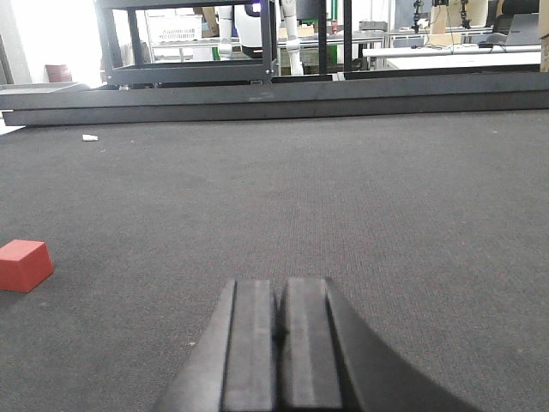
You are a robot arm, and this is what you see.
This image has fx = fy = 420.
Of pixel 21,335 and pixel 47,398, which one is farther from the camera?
pixel 21,335

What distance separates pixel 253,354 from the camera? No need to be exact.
0.08 m

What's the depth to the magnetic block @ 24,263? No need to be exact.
0.38 m

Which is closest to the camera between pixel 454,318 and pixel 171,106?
pixel 454,318

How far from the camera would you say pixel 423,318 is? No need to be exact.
0.33 m

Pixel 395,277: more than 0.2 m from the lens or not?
yes

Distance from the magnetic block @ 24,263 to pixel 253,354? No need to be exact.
0.37 m

